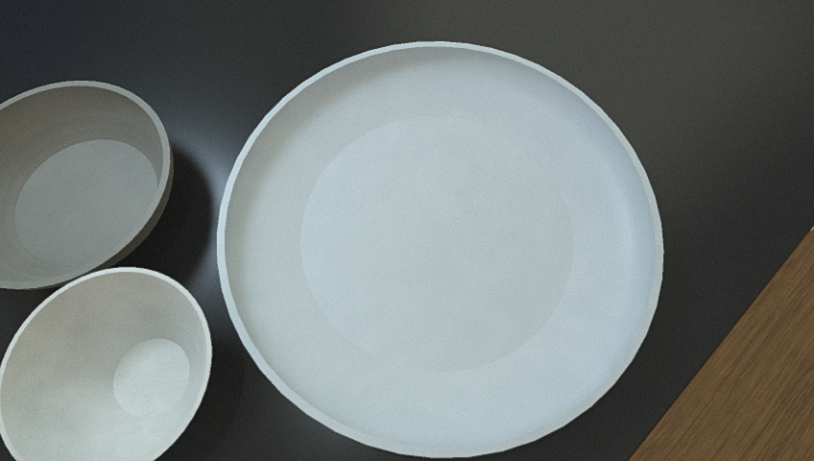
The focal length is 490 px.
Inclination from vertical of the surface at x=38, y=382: 30 degrees
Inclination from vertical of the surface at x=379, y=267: 90 degrees
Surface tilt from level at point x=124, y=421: 57 degrees
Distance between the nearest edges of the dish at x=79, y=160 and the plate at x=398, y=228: 3.0 cm
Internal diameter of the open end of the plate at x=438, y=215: 23.9 cm
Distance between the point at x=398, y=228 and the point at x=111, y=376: 17.7 cm
